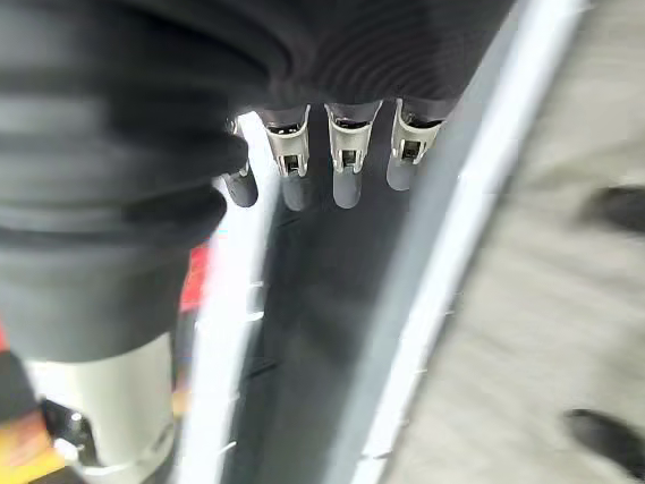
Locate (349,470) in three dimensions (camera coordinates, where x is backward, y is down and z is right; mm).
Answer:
(-745, 482, 57)

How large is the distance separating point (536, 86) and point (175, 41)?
1.997ft

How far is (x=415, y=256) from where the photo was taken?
579mm

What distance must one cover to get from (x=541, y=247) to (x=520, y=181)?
0.370 feet

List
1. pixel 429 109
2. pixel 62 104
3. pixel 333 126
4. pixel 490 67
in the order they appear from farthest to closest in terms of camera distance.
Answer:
1. pixel 490 67
2. pixel 333 126
3. pixel 429 109
4. pixel 62 104

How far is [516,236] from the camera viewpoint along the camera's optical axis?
0.61 meters

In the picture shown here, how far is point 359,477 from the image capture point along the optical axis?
736 millimetres

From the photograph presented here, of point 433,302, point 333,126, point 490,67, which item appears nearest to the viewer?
point 333,126

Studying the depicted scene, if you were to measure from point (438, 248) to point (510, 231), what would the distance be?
0.16m

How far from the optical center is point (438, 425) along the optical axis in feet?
2.48

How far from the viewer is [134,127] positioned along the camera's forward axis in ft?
0.15

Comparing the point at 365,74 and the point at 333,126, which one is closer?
the point at 365,74

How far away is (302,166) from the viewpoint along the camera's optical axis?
15.3 centimetres

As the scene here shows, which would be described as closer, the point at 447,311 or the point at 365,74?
the point at 365,74

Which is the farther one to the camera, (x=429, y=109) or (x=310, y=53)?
(x=429, y=109)

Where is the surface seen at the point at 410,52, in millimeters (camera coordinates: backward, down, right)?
(-70, -36, 17)

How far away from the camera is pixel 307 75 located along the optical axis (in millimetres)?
69

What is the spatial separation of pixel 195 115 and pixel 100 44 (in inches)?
0.55

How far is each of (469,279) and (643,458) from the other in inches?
13.91

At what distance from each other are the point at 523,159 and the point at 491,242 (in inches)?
5.75

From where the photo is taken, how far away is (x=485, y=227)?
642 millimetres

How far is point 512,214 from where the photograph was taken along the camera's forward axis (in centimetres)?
61.1

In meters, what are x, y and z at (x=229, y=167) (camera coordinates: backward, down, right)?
(-0.061, -0.013, -0.016)
